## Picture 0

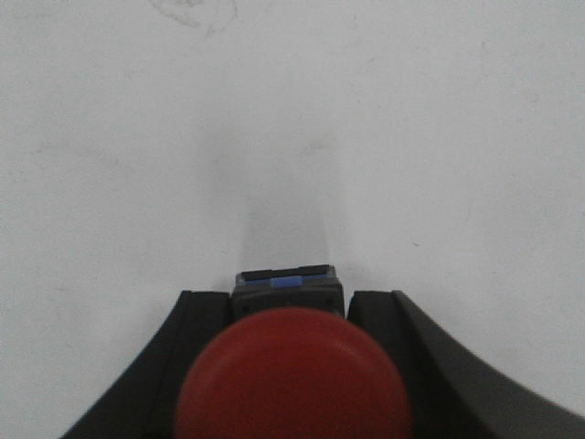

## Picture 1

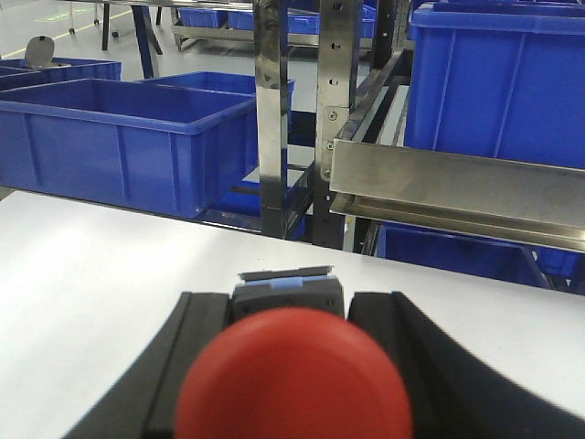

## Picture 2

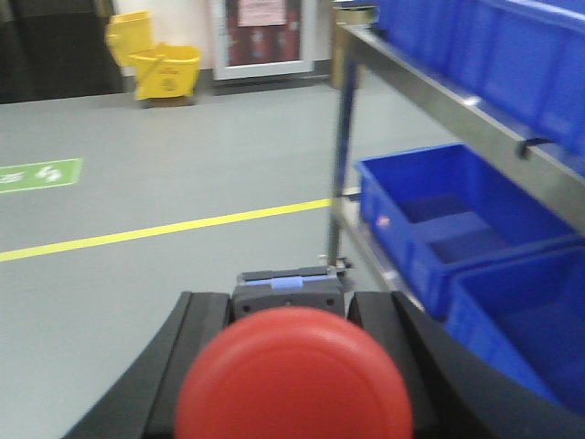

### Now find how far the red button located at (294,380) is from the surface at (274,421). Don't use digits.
Seven millimetres.

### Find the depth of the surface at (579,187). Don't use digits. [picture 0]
One hundred fifty-three millimetres.

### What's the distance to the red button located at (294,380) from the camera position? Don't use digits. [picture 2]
Seventy-five millimetres.

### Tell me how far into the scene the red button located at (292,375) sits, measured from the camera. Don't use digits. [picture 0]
Seventy-seven millimetres.

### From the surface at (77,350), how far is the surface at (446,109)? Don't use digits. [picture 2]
One thousand two hundred seventy-five millimetres.

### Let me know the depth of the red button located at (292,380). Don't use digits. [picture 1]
Seventy-four millimetres.

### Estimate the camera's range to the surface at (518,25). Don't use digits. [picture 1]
Four hundred fifty millimetres.

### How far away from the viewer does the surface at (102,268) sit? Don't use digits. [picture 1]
Six hundred twenty-six millimetres.

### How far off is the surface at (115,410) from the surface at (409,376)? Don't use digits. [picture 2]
Fifty-five millimetres.

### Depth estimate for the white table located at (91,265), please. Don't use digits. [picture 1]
Six hundred thirty-one millimetres.

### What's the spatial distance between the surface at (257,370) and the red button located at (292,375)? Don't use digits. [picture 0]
Six millimetres.

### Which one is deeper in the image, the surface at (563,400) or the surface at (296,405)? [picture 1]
The surface at (563,400).

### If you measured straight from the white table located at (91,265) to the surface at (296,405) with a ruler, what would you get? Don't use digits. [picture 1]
Six hundred twenty-five millimetres.

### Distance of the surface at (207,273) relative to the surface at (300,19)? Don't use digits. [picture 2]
Two thousand sixty-six millimetres.

